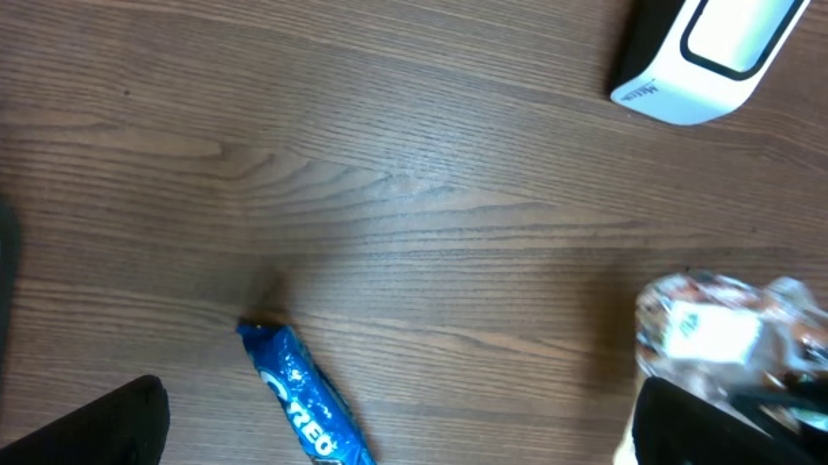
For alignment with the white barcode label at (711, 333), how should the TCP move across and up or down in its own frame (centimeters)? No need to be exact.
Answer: right: 22 centimeters, then down: 12 centimeters
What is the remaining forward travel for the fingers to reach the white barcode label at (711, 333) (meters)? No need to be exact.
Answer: 0.18 meters
